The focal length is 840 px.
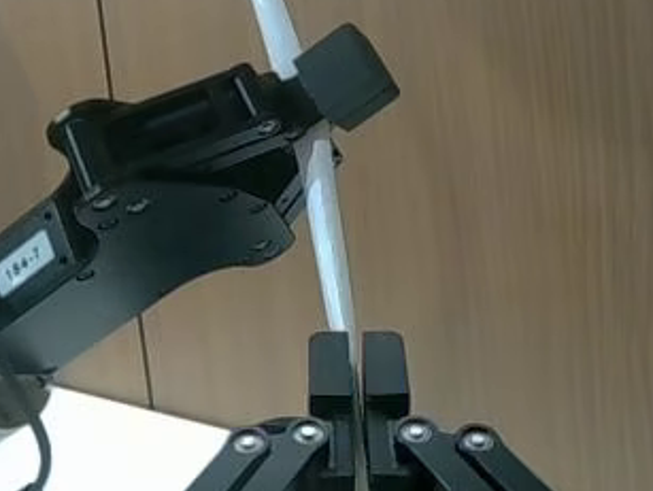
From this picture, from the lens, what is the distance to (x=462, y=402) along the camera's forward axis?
537 millimetres

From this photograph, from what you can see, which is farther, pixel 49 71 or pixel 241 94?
pixel 49 71

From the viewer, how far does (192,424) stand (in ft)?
2.325

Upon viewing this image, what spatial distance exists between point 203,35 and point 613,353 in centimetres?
36.4

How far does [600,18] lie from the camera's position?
1.400 ft

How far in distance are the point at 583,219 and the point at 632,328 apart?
0.206 feet

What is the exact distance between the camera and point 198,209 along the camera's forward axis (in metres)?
0.217

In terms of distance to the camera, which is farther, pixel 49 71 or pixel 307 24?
pixel 49 71

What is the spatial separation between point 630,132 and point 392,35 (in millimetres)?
158

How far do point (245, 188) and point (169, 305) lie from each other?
1.669 ft

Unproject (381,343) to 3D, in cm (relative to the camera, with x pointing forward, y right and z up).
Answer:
(17.1, 1.1, -1.9)

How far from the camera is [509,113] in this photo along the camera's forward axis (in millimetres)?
472

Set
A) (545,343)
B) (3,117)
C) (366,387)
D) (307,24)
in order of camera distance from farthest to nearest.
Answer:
(3,117), (307,24), (545,343), (366,387)

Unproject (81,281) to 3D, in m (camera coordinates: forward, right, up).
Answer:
(0.222, -0.065, -0.009)

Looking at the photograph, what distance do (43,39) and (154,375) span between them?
1.062 ft

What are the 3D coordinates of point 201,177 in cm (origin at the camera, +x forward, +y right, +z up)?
(21.0, -3.2, 1.7)

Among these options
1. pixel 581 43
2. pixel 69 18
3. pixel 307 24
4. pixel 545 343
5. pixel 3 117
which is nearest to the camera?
pixel 581 43

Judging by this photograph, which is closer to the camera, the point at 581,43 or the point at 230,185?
the point at 230,185

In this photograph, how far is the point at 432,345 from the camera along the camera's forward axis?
543 millimetres

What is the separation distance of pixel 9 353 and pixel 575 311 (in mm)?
329

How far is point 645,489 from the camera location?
471 millimetres

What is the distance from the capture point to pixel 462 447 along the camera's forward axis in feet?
0.495

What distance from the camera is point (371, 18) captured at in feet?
1.698
